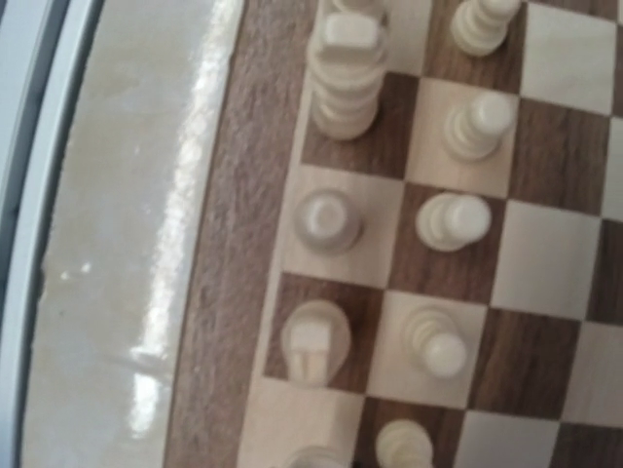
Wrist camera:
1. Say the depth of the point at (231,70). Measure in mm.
About 141 mm
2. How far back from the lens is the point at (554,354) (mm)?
About 134 mm
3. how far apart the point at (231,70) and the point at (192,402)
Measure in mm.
About 98 mm
